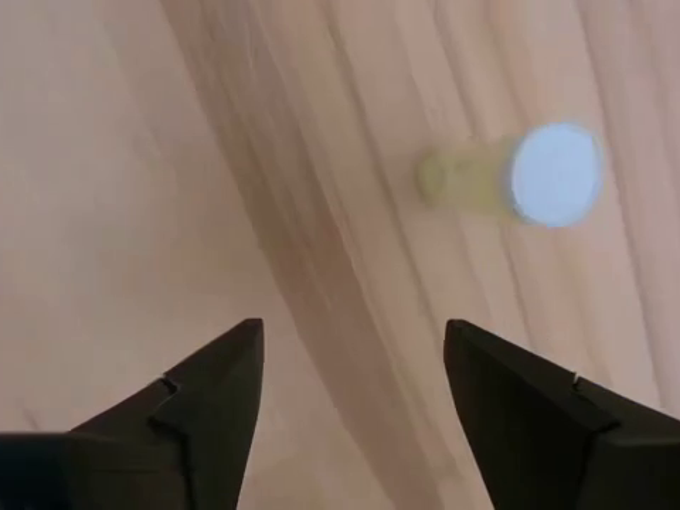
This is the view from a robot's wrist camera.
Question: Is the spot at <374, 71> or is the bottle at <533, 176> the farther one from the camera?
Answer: spot at <374, 71>

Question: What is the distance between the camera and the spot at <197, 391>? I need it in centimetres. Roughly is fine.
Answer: 7

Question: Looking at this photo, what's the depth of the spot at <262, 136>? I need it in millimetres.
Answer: 159

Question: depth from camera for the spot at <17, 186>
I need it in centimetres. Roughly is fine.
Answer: 14

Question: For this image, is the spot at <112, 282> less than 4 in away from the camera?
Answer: no

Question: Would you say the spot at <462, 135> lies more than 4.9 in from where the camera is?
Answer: yes

